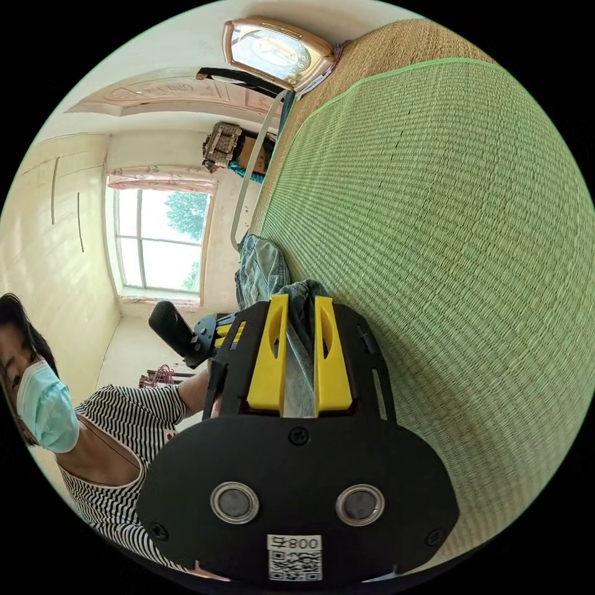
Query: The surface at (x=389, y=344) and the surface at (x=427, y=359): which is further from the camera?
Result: surface at (x=389, y=344)
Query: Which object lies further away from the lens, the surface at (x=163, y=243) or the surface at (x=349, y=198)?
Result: surface at (x=163, y=243)
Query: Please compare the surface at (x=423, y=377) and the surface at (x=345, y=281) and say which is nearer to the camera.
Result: surface at (x=423, y=377)
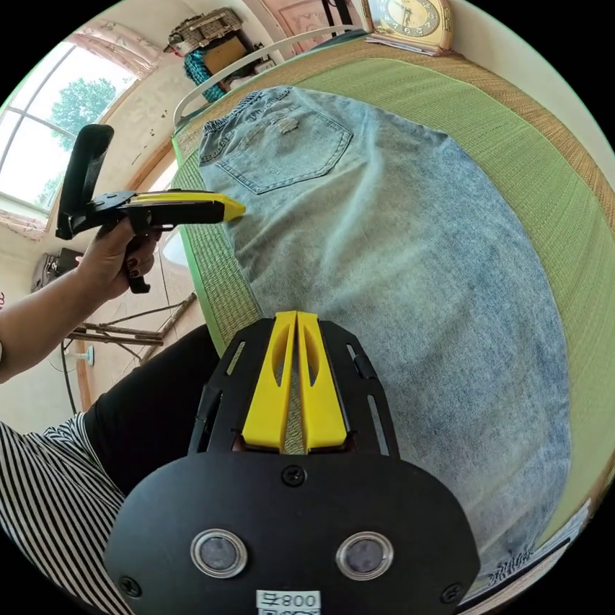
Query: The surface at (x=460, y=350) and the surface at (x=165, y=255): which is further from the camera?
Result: surface at (x=165, y=255)
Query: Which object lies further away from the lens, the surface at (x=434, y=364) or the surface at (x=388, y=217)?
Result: surface at (x=388, y=217)
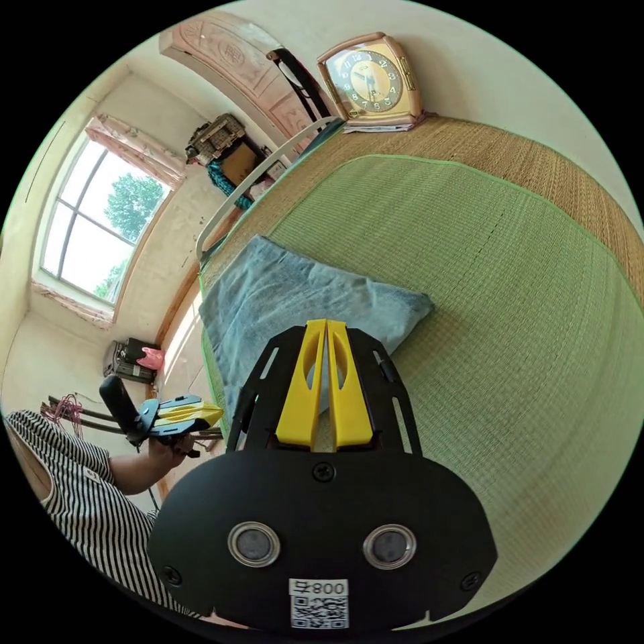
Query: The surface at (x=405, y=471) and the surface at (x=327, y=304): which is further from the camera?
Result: surface at (x=327, y=304)
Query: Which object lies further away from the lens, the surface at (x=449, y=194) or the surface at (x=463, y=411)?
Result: surface at (x=449, y=194)
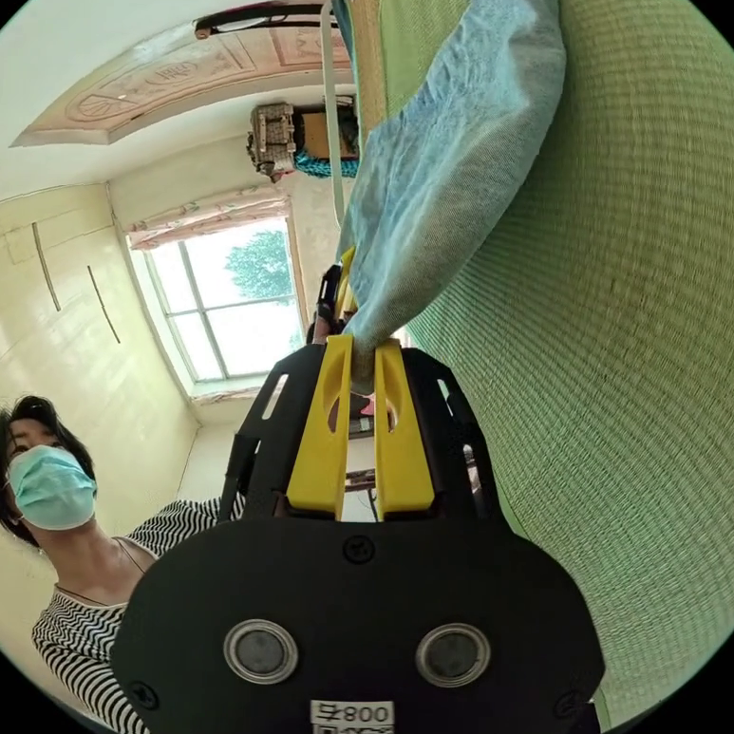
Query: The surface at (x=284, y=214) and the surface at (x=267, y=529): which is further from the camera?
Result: surface at (x=284, y=214)
